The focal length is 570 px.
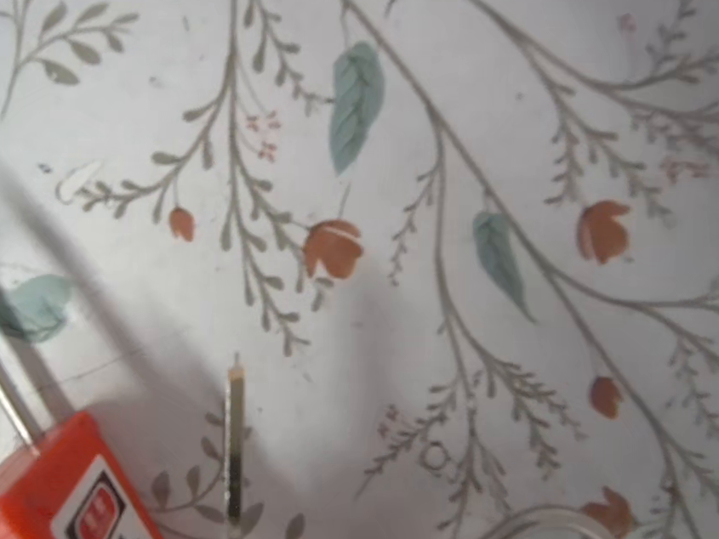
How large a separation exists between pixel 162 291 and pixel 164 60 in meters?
0.043

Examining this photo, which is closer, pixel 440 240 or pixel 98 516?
pixel 98 516

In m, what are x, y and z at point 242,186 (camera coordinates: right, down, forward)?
(-0.024, -0.015, 0.112)

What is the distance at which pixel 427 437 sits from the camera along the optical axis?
12.3 centimetres

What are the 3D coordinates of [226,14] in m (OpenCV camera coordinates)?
(-0.026, -0.046, 0.109)

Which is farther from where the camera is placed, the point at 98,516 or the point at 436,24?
the point at 436,24

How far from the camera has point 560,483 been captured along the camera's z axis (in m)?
0.130

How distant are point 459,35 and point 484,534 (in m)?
0.095

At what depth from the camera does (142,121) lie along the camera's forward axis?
107 mm

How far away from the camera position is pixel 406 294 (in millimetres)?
120

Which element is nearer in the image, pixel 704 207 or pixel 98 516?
pixel 98 516

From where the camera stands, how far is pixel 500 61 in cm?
12.0

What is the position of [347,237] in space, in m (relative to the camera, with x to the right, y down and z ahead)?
(-0.004, -0.006, 0.117)

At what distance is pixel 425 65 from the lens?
11.7cm

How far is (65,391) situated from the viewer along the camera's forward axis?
0.354ft

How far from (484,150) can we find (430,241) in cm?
2.0

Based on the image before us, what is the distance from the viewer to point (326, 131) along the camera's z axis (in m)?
0.114

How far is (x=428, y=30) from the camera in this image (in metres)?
0.117

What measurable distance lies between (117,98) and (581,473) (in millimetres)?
118

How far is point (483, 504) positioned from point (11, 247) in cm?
10.9

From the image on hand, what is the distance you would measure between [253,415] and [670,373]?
8.5 cm
